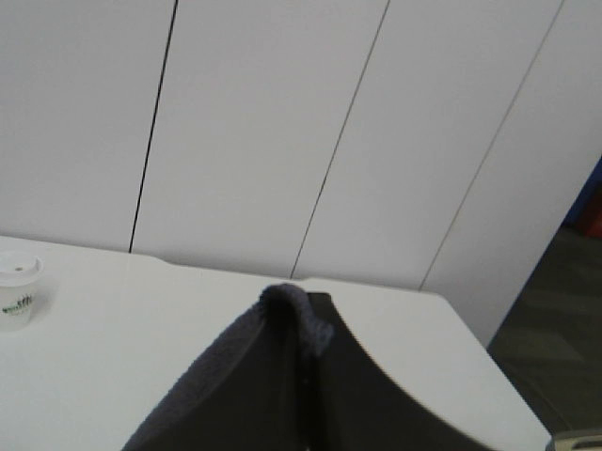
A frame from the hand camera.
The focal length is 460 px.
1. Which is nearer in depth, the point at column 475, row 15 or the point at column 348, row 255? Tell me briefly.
The point at column 475, row 15 is closest.
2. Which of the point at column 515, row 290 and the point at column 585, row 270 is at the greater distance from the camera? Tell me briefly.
That's the point at column 585, row 270.
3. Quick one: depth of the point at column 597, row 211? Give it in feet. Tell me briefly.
I'd estimate 14.7 feet.
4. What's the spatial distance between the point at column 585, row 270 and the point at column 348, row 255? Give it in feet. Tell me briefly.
Close to 11.4 feet.
